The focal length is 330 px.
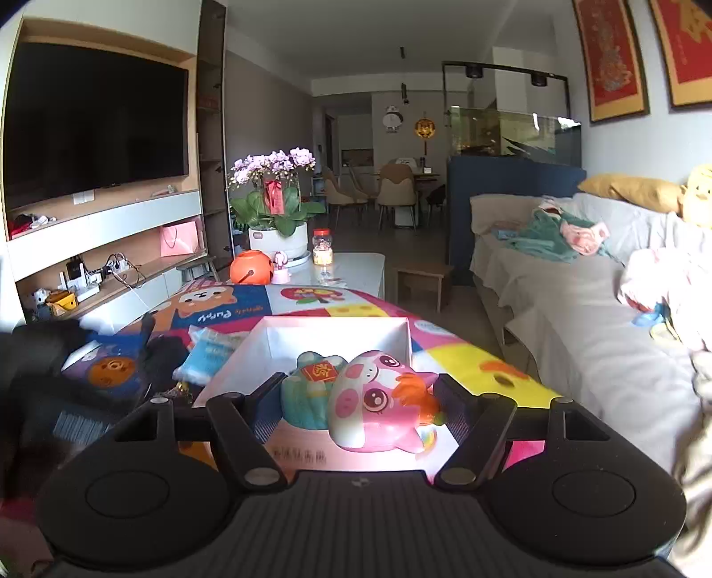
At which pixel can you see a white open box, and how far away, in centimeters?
[336, 327], 42.4 centimeters

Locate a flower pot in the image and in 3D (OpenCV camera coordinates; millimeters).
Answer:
(277, 238), at (-321, -241, 1247)

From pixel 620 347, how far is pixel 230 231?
9.873 ft

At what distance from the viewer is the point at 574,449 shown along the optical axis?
0.058 m

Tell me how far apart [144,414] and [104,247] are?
7.800 ft

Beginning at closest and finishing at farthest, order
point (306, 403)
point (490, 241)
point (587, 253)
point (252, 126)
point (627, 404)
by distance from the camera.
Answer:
point (306, 403) < point (627, 404) < point (587, 253) < point (490, 241) < point (252, 126)

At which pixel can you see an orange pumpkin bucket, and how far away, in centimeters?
(251,266), 100.9 centimeters

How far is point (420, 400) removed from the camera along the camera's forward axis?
0.109 m

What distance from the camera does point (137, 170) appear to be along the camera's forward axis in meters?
1.748

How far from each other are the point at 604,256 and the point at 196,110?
2.882 m

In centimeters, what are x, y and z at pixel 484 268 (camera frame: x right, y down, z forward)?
(61.2, -15.8, 155.6)

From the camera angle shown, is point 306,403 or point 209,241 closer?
point 306,403

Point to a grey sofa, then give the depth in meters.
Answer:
(578, 311), 0.749 meters

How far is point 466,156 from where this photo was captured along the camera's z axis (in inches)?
74.36

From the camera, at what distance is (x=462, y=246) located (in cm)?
205.8

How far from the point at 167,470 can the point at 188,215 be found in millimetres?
2649

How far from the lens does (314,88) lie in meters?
4.751

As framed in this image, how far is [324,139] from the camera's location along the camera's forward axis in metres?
5.136

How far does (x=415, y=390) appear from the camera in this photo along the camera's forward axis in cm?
11.0

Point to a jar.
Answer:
(323, 246)

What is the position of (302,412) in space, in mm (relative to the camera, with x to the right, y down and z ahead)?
(-21, 40, 113)

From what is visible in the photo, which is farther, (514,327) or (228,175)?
(228,175)
